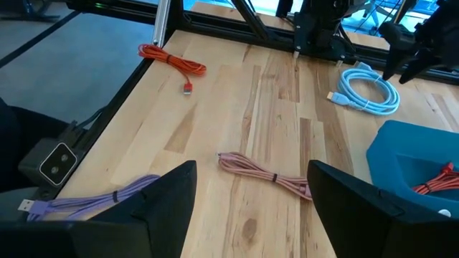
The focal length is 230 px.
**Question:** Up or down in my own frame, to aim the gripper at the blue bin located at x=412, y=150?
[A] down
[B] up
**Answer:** [A] down

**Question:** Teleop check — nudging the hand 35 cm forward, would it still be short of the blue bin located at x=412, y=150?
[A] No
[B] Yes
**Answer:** [A] No

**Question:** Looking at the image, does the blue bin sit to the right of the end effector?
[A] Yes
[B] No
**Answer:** [A] Yes

